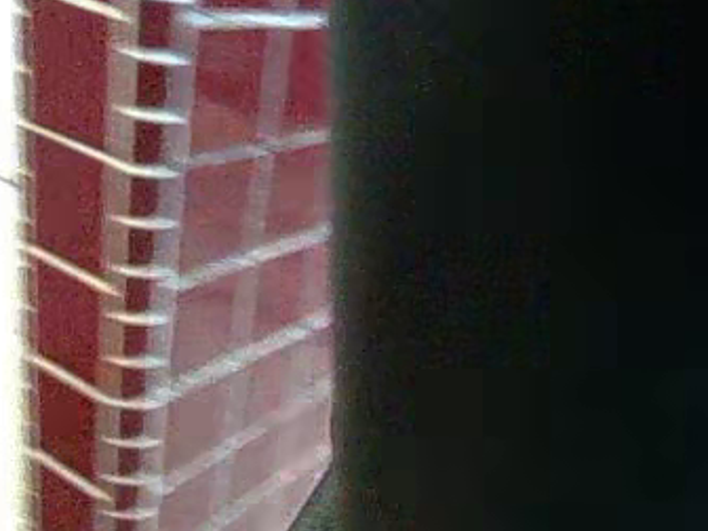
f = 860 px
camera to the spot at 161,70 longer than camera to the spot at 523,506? yep
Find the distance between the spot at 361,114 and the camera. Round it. 0.06 m
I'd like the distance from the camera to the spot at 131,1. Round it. 0.26 m
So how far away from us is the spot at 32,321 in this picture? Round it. 0.33 m
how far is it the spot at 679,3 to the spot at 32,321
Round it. 0.31 m
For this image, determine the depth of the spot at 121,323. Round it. 0.30 m
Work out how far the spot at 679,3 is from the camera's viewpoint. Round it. 0.05 m
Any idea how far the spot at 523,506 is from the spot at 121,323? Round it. 0.26 m
